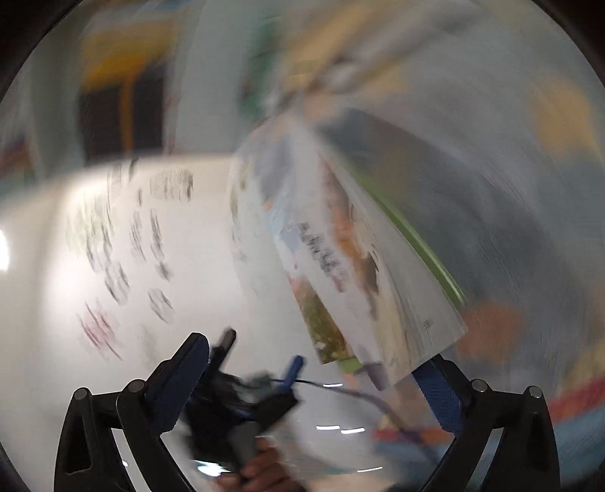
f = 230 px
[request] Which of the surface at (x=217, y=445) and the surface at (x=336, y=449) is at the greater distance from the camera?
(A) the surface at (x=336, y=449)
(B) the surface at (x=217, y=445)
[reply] (A)
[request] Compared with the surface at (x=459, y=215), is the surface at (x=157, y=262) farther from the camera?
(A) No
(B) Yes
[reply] (B)
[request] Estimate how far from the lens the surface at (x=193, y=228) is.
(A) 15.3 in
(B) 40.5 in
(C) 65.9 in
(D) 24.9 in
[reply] (C)
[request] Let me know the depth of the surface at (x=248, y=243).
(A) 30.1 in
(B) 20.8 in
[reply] (B)
